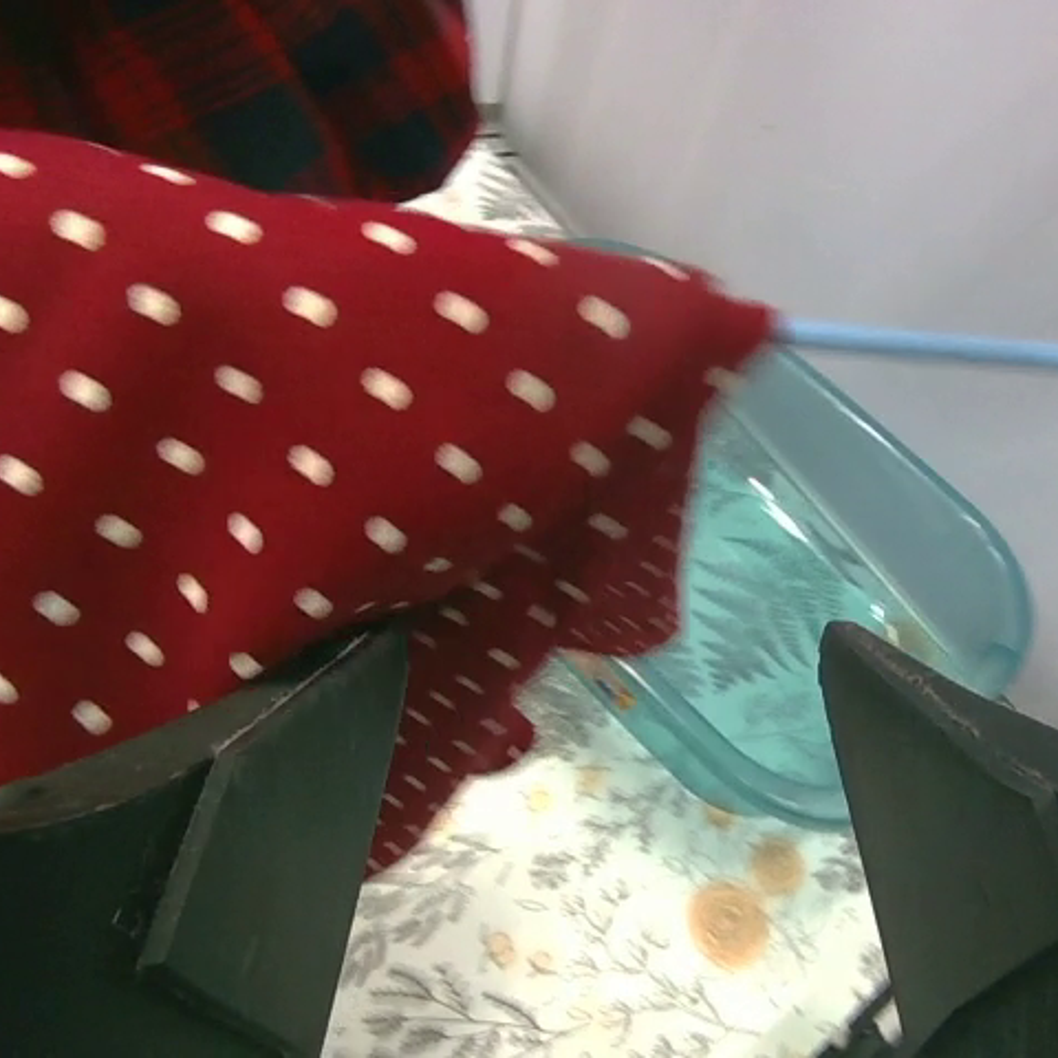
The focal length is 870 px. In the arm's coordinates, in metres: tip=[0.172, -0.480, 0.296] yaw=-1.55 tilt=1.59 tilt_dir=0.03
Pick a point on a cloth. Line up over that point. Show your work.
Cloth: pixel (311, 98)
Spot straight below the gripper: (611, 641)
Error right in the image ≈ -0.115 m
Error up in the image ≈ 0.297 m
Image right, in the arm's axes = (cos(yaw), sin(yaw)) = (cos(-1.55), sin(-1.55)) = (0.021, -1.000)
Image up, in the arm's axes = (-sin(yaw), cos(yaw)) = (1.000, 0.021)
Move = error right × image right + error up × image up = -0.115 × (0.021, -1.000) + 0.297 × (1.000, 0.021) = (0.295, 0.121) m
New position = tip + move = (0.172, -0.480) + (0.295, 0.121) = (0.467, -0.359) m
Length of the move = √(0.295² + 0.121²) = 0.319 m
Already lined up (within 0.02 m)? 0.319 ≥ 0.02, so no
